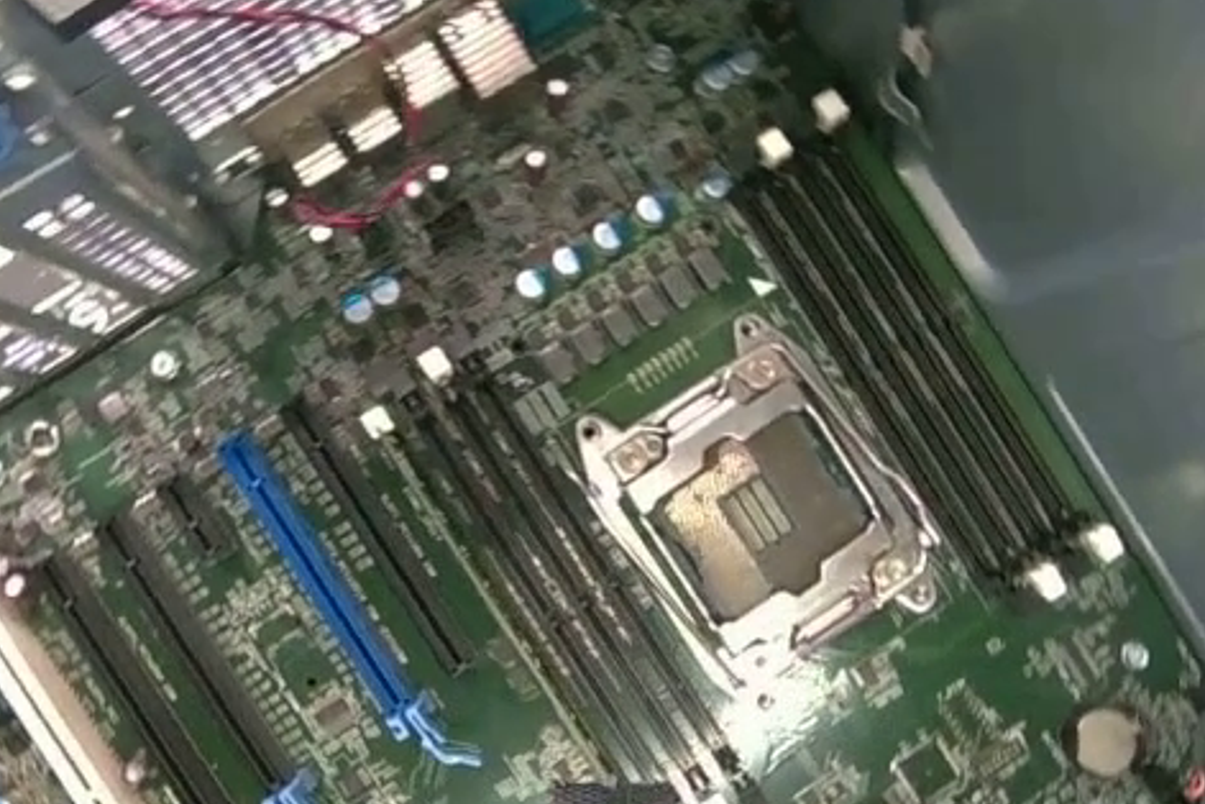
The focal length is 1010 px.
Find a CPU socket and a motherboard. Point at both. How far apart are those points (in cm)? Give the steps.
CPU socket: at (766, 521), depth ~ 30.0 cm
Motherboard: at (630, 459), depth ~ 29.4 cm
Offset in the image plane ~ 4.5 cm
Depth offset = 30.0 - 29.4 = 0.6 cm
Straight-line distance = sqrt(offset in the image plane**2 + depth offset**2) = sqrt(4.5**2 + 0.6**2) = 4.5 cm
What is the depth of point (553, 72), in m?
0.300
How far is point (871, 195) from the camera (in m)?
0.300
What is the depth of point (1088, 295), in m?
0.261
